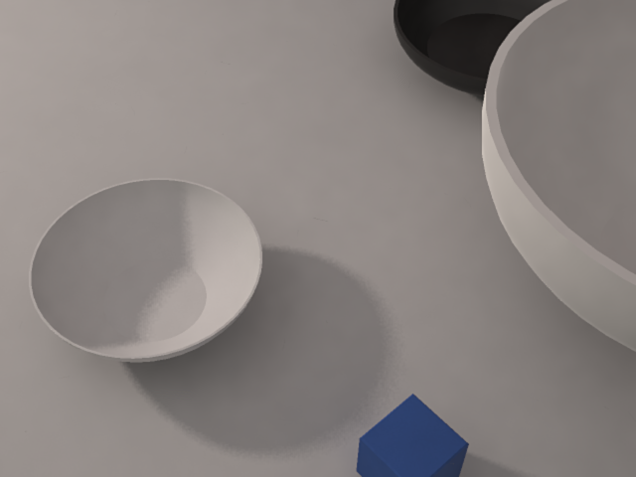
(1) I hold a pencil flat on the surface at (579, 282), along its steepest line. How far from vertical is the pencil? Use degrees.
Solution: About 9°.
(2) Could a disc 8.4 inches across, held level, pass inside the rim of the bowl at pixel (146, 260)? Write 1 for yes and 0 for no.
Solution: 0
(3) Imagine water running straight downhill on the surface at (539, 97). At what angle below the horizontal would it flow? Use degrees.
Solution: About 58°.
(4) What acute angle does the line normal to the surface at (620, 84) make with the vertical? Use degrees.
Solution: About 50°.
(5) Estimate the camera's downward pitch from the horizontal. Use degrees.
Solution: About 49°.
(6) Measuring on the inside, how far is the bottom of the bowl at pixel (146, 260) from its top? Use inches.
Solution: About 1.2 inches.
